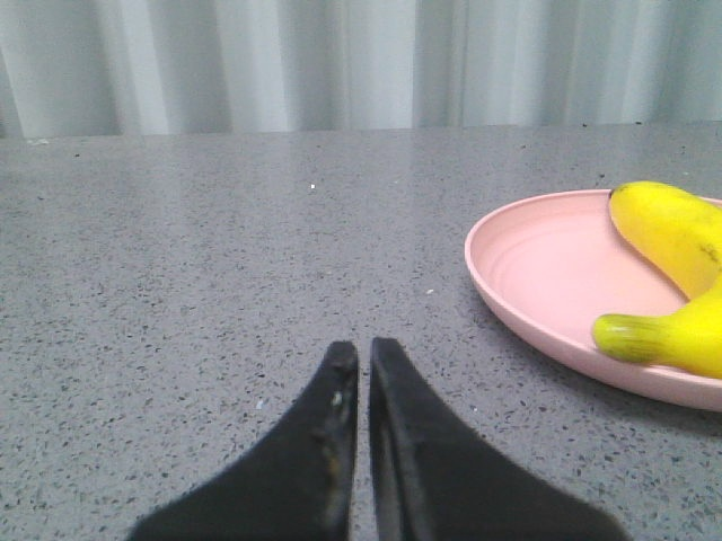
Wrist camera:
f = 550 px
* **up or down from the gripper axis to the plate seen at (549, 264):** down
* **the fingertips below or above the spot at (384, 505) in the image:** above
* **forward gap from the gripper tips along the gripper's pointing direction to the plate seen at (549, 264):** 208 mm
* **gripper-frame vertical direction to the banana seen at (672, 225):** down
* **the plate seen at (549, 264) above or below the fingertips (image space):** above
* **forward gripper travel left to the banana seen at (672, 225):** 181 mm
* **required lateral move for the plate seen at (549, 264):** right
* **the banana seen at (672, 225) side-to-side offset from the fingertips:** right 166 mm
